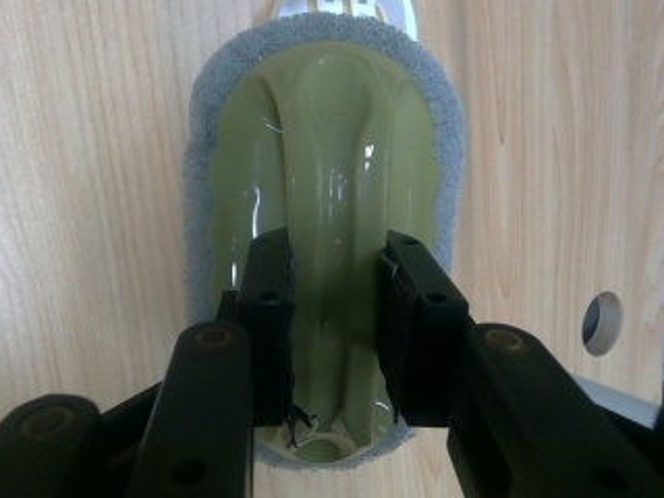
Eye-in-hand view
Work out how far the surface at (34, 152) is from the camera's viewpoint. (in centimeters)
Roughly 16.0cm.
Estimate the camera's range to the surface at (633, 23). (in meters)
Roughly 0.329m.
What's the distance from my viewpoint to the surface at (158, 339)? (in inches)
Roughly 7.6in.
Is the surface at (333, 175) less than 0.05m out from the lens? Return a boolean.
False
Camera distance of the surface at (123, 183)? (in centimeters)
Roughly 17.8cm.
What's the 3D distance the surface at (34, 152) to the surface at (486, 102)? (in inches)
Roughly 9.3in.
